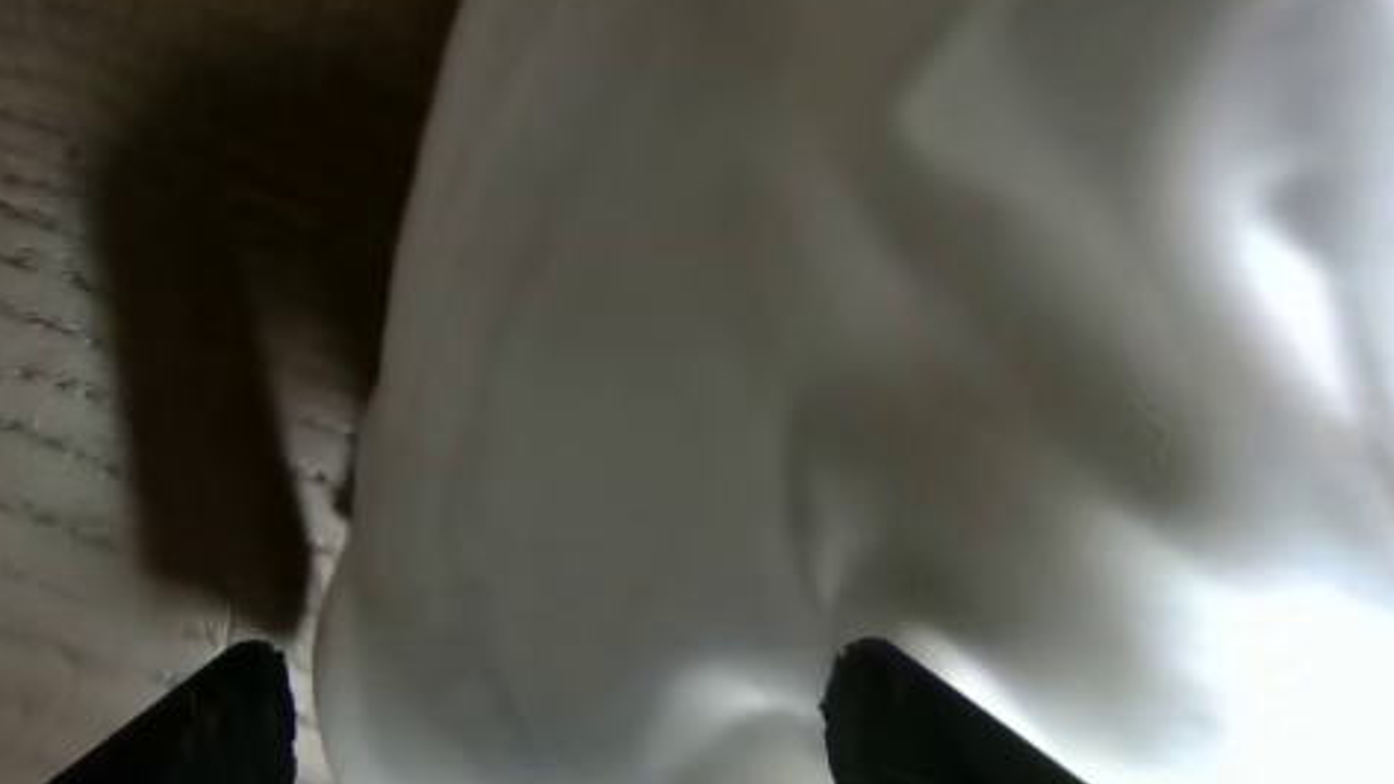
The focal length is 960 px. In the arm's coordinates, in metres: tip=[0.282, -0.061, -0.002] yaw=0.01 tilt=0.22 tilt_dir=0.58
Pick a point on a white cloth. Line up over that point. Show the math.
White cloth: pixel (947, 331)
Spot straight below the gripper: (543, 651)
Offset right in the picture ~ 0.040 m
Offset up in the picture ~ 0.035 m
Picture right, in the arm's axes = (cos(yaw), sin(yaw)) = (cos(0.01), sin(0.01)) = (1.000, 0.010)
Picture up, in the arm's axes = (-sin(yaw), cos(yaw)) = (-0.010, 1.000)
Move = offset right * picture right + offset up * picture up = 0.040 * (1.000, 0.010) + 0.035 * (-0.010, 1.000) = (0.040, 0.035) m
Goal = tip + move = (0.282, -0.061) + (0.040, 0.035) = (0.322, -0.026) m
Length of the move = sqrt(0.040**2 + 0.035**2) = 0.053 m
Lined up before moving (within 0.02 m)? 0.053 >= 0.02, so no
